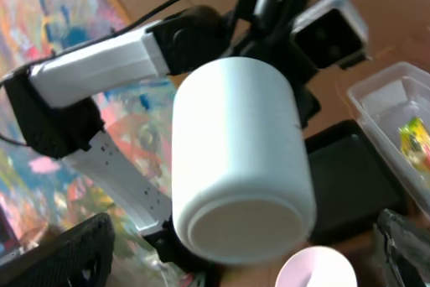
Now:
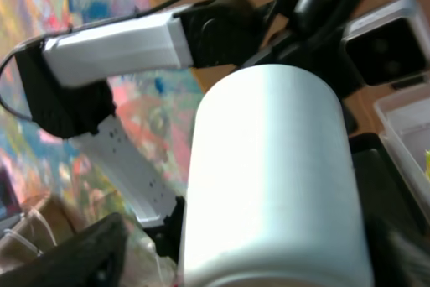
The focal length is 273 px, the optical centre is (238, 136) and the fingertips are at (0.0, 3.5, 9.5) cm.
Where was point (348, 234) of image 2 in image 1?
[294, 169]
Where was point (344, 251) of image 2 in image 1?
[291, 179]
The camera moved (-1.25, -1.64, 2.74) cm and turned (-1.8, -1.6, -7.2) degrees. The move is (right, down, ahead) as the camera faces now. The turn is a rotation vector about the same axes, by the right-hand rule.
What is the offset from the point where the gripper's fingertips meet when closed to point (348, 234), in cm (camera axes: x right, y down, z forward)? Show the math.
Match in image 1: (294, 169)
Lens distortion: small
Corrected for the turn = (294, 169) rotated by (1.8, 1.6, 7.2) degrees = (298, 168)
Shift in y = 168 − 234 = -66 px
Pixels from centre = 168 − 136 = 32 px
Depth = (focal length × move down − pixels from centre × move ahead) / shift = (273 × (-1.64) − 32 × 2.74) / (-66) = (-447.72 − 87.68) / (-66) = -535.4 / (-66) = 8.1 cm
Right of the camera = (x − centre x) × depth / focal length = (348 − 238) × 8.1 / 273 = 3.3 cm
Down from the camera = (y − centre y) × depth / focal length = (234 − 136) × 8.1 / 273 = 2.9 cm
From the fingertips = (right, down, depth) − fingertips = (3.3, 2.9, 8.1) − (0.0, 3.5, 9.5) = (3.3, -0.6, -1.4) cm
Between the fingers? maybe
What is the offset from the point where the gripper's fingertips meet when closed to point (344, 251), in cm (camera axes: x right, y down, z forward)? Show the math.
Match in image 1: (291, 179)
Lens distortion: small
Corrected for the turn = (291, 179) rotated by (1.8, 1.6, 7.2) degrees = (293, 177)
Shift in y = 177 − 251 = -74 px
Pixels from centre = 177 − 136 = 41 px
Depth = (focal length × move down − pixels from centre × move ahead) / shift = (273 × (-1.64) − 41 × 2.74) / (-74) = (-447.72 − 112.34) / (-74) = -560.06 / (-74) = 7.6 cm
Right of the camera = (x − centre x) × depth / focal length = (344 − 238) × 7.6 / 273 = 3.0 cm
Down from the camera = (y − centre y) × depth / focal length = (251 − 136) × 7.6 / 273 = 3.2 cm
From the fingertips = (right, down, depth) − fingertips = (3.0, 3.2, 7.6) − (0.0, 3.5, 9.5) = (3.0, -0.3, -1.9) cm
Between the fingers? maybe
